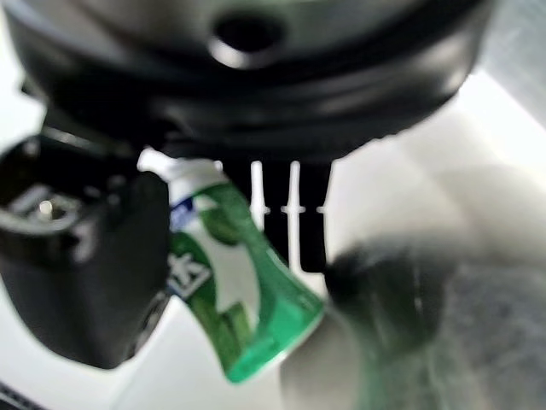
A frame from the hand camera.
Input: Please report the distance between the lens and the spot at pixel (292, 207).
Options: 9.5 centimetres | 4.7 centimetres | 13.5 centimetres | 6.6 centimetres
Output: 13.5 centimetres
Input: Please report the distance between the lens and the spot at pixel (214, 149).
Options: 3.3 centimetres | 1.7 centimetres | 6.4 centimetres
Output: 6.4 centimetres
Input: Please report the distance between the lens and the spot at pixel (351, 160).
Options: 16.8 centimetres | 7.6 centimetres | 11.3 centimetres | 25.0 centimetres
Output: 16.8 centimetres
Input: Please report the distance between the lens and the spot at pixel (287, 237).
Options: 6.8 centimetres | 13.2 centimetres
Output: 13.2 centimetres
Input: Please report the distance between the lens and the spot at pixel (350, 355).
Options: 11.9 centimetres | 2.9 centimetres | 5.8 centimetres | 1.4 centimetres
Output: 11.9 centimetres
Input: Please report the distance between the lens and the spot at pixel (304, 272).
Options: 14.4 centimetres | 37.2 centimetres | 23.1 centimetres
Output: 14.4 centimetres
